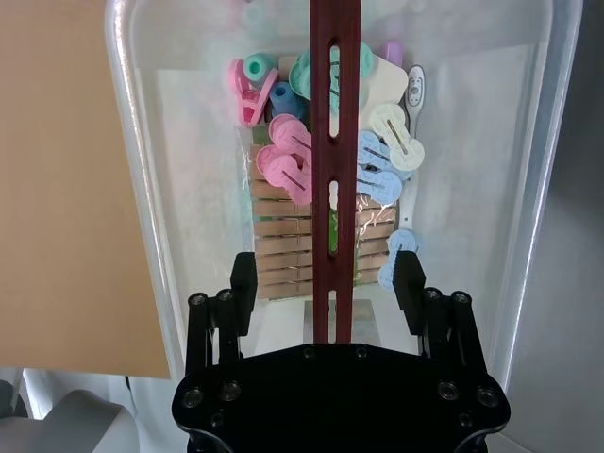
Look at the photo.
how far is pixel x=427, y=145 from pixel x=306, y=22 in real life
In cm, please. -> 14.0 cm
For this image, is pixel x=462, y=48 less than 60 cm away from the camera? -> Yep
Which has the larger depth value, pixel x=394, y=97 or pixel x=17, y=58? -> Pixel x=17, y=58
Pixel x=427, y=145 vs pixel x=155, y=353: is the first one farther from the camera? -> Nope
